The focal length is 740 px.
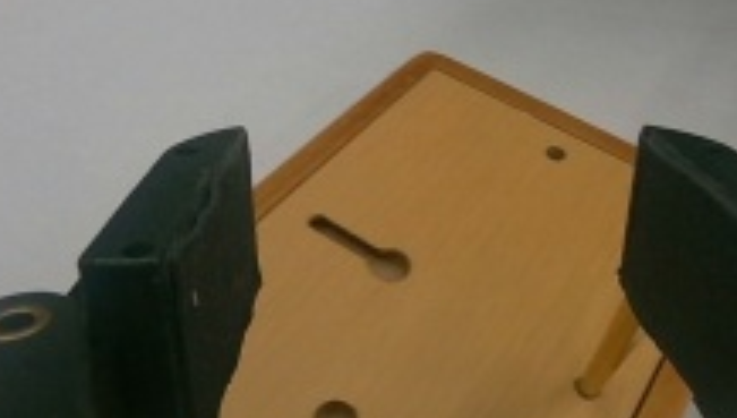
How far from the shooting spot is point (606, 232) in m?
0.203

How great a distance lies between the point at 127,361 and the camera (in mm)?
77

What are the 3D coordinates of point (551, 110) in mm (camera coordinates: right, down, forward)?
(59, -32, 237)

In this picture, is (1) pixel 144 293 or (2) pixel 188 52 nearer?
(1) pixel 144 293

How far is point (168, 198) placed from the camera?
8.8 centimetres

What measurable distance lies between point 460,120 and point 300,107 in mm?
62

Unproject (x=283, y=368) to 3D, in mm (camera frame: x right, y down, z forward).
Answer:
(-19, 36, 168)

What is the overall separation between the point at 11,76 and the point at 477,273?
0.590ft

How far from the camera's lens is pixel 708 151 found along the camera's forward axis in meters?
0.095

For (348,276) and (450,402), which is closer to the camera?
(450,402)

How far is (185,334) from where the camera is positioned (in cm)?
7.7

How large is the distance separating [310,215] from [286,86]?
0.277 feet

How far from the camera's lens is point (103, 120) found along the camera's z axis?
0.818ft

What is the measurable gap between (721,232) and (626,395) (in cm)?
9.7

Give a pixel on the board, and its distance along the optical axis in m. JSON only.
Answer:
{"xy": [477, 232], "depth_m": 0.199}

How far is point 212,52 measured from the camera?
0.918ft

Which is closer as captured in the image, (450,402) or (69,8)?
(450,402)

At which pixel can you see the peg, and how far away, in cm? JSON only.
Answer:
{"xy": [606, 358], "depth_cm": 15.9}

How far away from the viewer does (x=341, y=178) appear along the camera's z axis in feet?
0.688
